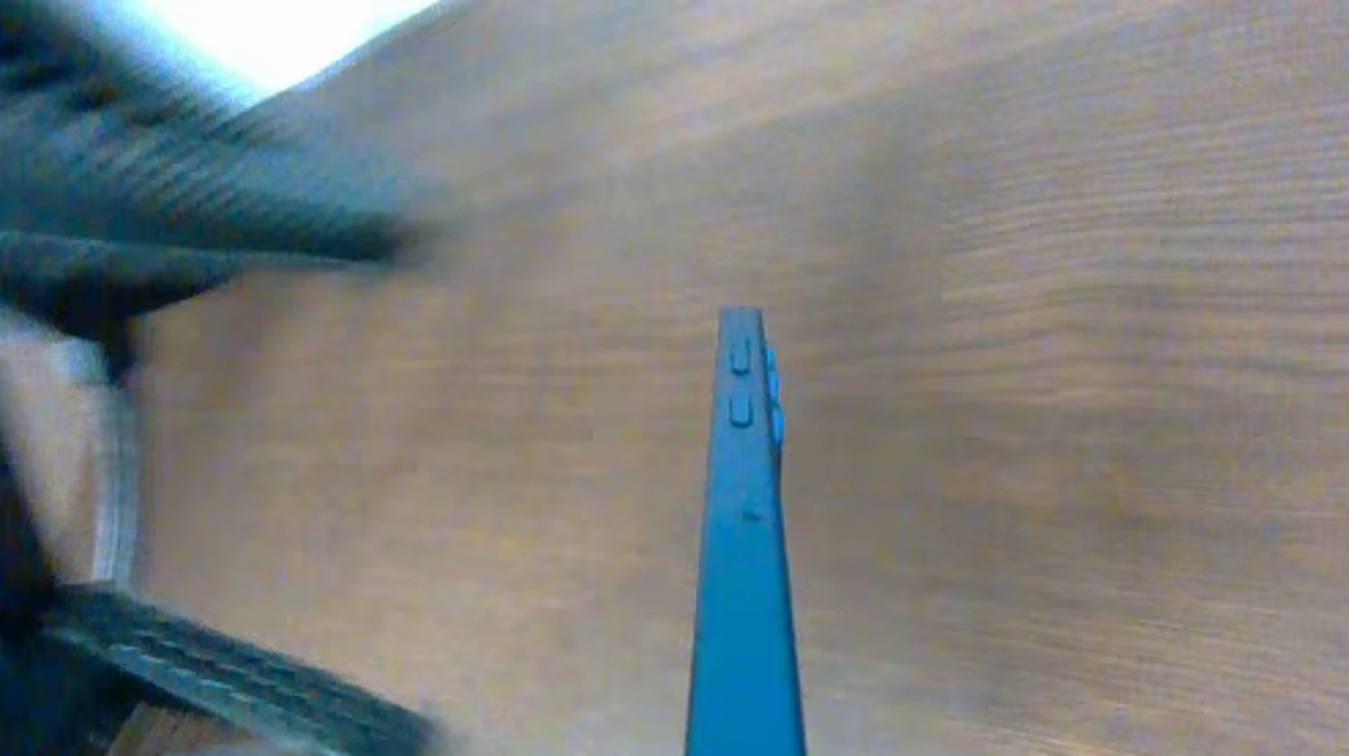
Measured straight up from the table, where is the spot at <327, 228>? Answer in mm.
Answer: It's 176 mm up.
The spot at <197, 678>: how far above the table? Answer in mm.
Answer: Its height is 145 mm.
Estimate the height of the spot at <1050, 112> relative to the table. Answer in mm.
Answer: It's 0 mm up.
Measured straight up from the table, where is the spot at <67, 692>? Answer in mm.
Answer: Its height is 162 mm.
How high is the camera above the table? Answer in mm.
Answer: It's 212 mm up.
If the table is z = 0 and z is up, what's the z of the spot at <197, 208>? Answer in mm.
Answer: Its height is 187 mm.
